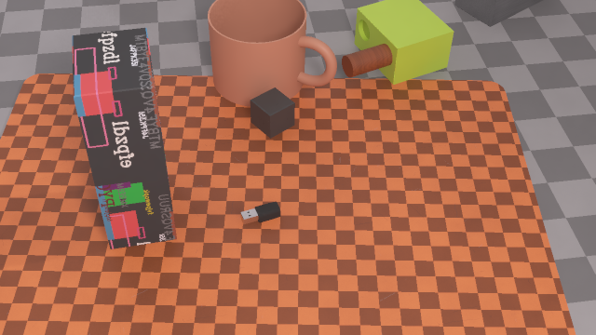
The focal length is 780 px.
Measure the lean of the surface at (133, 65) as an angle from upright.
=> 90 deg
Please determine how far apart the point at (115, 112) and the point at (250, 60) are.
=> 19.6cm
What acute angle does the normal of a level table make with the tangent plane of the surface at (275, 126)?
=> 0 deg
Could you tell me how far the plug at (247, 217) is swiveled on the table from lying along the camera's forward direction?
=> 68 deg
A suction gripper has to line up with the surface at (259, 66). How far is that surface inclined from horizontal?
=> 89 deg
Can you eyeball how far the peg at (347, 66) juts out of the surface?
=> 4.2cm
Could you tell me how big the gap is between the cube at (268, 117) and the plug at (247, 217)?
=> 8.1cm
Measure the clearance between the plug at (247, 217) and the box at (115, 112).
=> 5.1cm
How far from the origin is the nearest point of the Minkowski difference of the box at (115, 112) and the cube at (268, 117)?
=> 9.5cm
